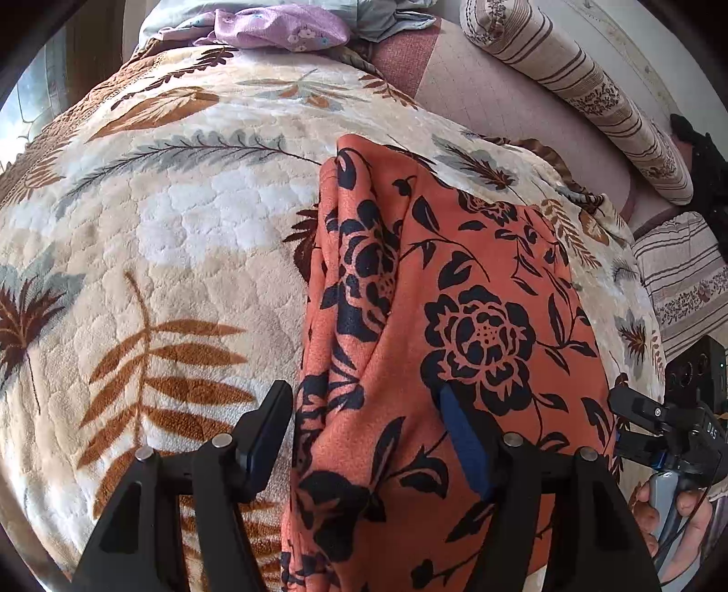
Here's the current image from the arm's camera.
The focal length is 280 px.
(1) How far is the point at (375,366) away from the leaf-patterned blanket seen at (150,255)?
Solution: 14.9 centimeters
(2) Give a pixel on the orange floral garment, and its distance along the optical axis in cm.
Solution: (436,346), 11.5 centimeters
